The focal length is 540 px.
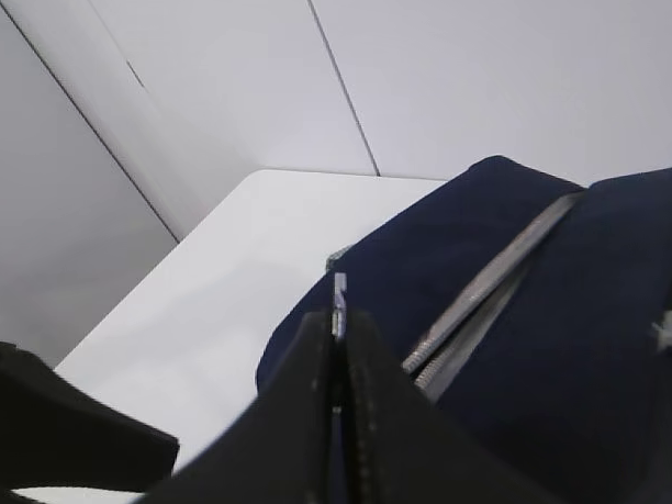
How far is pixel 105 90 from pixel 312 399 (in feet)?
3.459

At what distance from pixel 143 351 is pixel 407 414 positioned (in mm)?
616

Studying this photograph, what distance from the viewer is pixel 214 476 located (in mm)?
64

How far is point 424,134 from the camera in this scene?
2.088ft

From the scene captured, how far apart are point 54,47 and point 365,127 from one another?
659mm

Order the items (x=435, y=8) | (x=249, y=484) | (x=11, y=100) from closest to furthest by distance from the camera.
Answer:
(x=249, y=484) → (x=435, y=8) → (x=11, y=100)

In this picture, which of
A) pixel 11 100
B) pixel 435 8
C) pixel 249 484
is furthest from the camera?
pixel 11 100

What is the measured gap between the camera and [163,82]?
0.872 metres

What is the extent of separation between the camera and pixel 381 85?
618 millimetres

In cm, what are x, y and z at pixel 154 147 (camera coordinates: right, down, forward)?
(-35.6, -20.5, 105.6)

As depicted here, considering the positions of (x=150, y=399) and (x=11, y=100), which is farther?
(x=11, y=100)

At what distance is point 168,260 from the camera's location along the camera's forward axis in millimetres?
785

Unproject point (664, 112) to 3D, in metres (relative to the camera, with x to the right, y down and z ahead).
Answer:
(0.284, -0.121, 0.463)

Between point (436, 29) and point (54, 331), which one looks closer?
point (436, 29)

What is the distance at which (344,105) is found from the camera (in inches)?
26.72

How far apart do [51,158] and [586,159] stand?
92.4cm

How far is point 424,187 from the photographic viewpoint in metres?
0.673

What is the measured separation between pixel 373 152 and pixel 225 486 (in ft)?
2.200

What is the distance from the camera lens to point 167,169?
1094 mm

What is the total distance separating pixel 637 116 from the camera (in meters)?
0.479

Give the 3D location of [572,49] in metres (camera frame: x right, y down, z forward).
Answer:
(0.207, -0.177, 0.467)

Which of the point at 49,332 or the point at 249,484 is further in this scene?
the point at 49,332

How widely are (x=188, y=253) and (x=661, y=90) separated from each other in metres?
0.604
